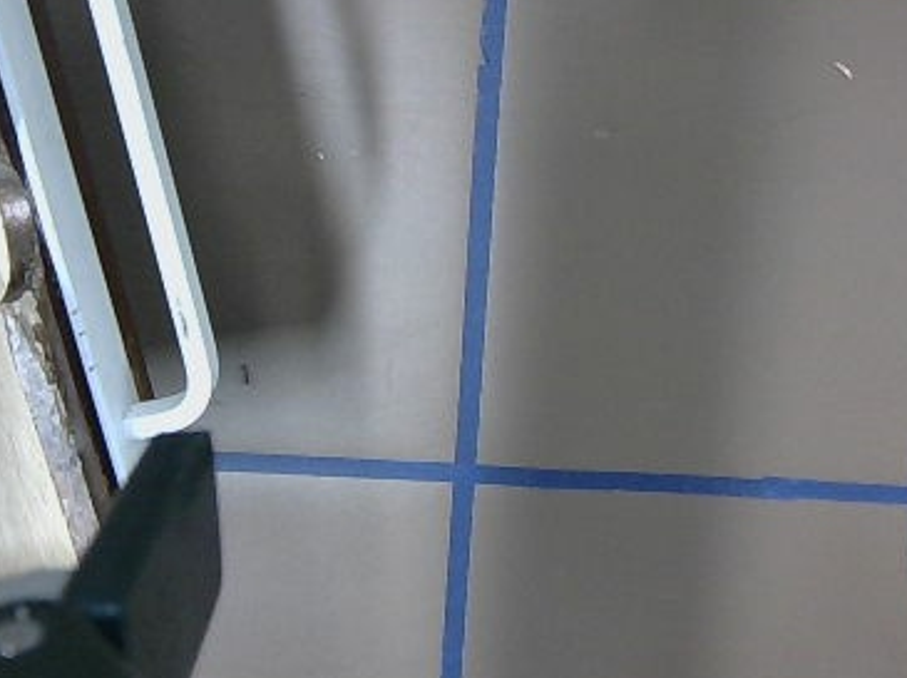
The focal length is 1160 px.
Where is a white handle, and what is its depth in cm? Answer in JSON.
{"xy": [130, 420], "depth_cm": 34.8}
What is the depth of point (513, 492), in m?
0.54
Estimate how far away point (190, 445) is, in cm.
13.8
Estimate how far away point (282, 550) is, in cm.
54.4
